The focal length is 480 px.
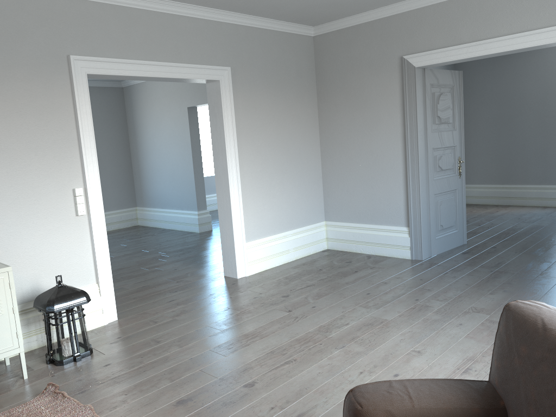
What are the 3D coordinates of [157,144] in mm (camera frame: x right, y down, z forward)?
(-2161, -1085, 8612)

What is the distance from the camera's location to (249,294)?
4560 mm

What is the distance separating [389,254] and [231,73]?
2.68 meters

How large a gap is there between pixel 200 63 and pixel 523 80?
591cm

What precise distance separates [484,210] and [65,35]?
6827 mm

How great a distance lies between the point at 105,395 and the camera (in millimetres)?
2863

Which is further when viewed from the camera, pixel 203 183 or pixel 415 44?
pixel 203 183

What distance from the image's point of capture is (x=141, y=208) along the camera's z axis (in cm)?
928

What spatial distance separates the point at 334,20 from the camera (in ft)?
18.2

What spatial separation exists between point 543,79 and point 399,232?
445cm

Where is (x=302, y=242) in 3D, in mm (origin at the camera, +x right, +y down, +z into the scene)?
(292, 448, 5819)

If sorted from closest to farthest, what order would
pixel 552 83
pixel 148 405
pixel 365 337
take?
pixel 148 405 < pixel 365 337 < pixel 552 83

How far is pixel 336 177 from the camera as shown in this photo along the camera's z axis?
596 centimetres

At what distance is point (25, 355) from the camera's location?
3.52 meters

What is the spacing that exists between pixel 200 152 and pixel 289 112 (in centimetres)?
283

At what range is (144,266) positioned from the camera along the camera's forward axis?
19.7 ft

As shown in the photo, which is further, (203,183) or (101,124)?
(101,124)

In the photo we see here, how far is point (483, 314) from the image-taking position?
364 cm

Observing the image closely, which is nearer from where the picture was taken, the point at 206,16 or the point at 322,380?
the point at 322,380

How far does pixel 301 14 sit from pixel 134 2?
1.84 meters

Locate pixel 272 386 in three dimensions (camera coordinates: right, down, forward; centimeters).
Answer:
(-3, 106, 281)

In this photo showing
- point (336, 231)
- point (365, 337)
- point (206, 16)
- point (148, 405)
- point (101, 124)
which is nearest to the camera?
point (148, 405)

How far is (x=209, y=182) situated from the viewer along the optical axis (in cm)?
1068
